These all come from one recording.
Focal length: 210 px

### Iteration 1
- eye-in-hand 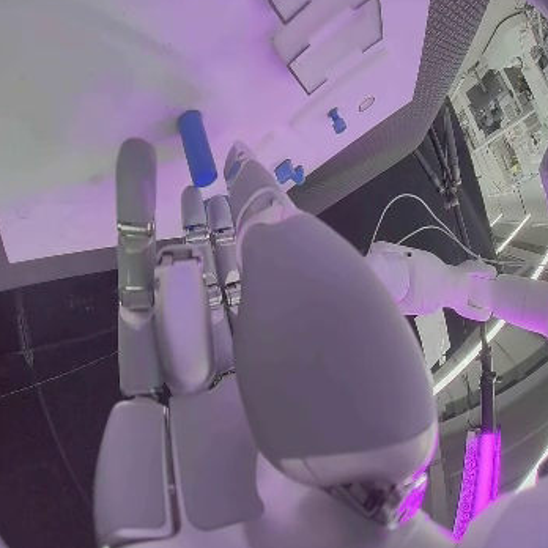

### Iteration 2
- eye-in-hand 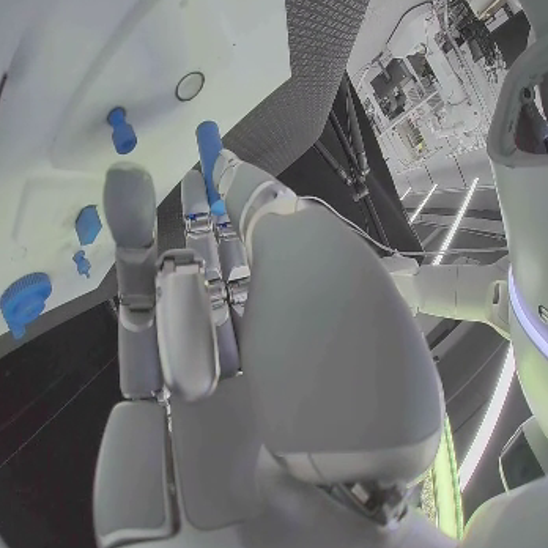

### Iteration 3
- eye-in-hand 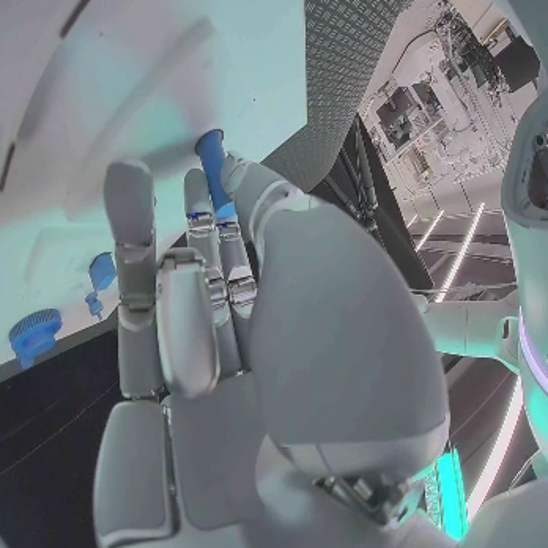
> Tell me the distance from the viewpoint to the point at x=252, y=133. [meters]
0.159 m
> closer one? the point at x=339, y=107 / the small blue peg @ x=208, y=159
The small blue peg @ x=208, y=159
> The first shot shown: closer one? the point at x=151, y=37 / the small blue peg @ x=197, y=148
The point at x=151, y=37
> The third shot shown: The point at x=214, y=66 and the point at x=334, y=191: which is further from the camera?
The point at x=334, y=191
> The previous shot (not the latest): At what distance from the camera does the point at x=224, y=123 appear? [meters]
0.191 m
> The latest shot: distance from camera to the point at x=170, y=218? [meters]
0.184 m
